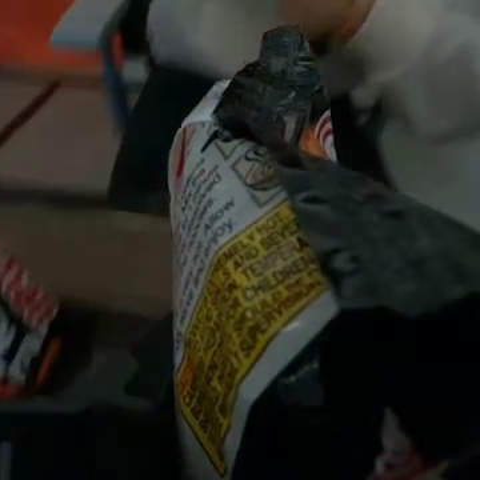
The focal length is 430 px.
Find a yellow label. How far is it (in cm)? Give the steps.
Pixel: (264, 280)
Edge pixels: (188, 422), (296, 224)
Apparent size = √((296 − 188)² + (422 − 224)²) = 226 px
Real size ≈ 3.4 cm
Distance from the camera = focal length × real size / apparent size = 430 × 3.4 / 226 = 6.5 cm
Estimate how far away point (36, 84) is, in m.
1.982
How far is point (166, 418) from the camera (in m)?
0.061
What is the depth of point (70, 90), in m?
1.946
